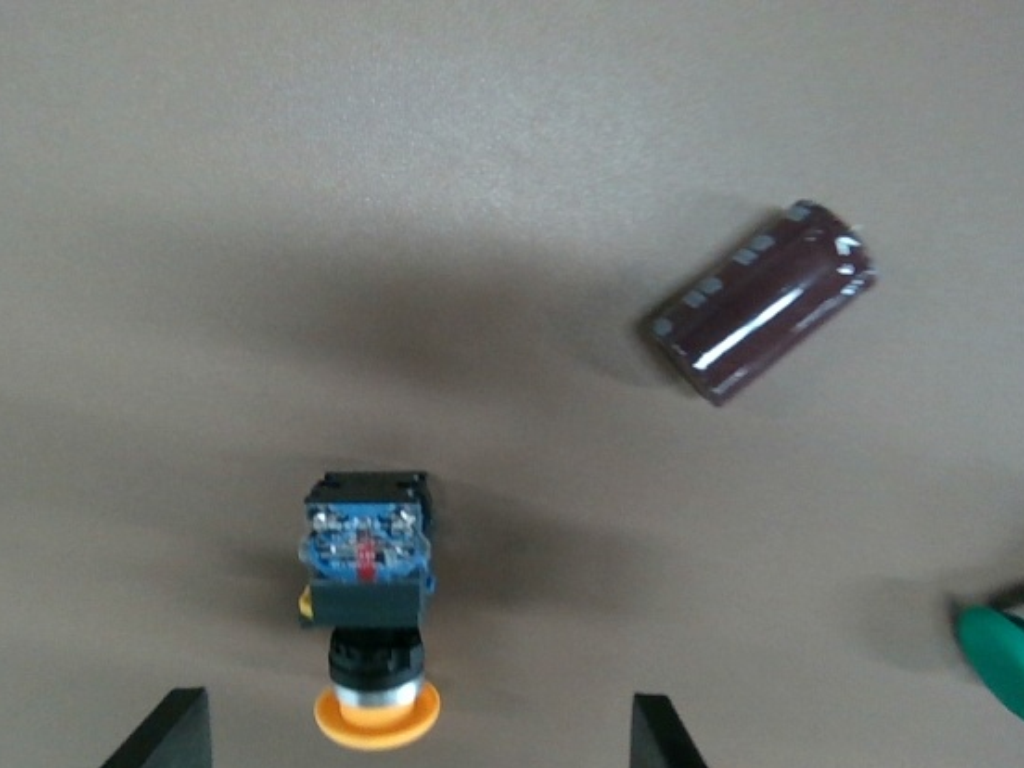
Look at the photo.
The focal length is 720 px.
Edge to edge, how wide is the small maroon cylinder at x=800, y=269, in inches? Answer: approximately 1.1 in
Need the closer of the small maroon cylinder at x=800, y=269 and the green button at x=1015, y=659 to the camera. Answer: the small maroon cylinder
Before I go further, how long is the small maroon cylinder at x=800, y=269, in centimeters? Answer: approximately 5.4 cm
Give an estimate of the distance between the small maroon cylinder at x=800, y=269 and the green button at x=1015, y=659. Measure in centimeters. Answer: approximately 13.9 cm
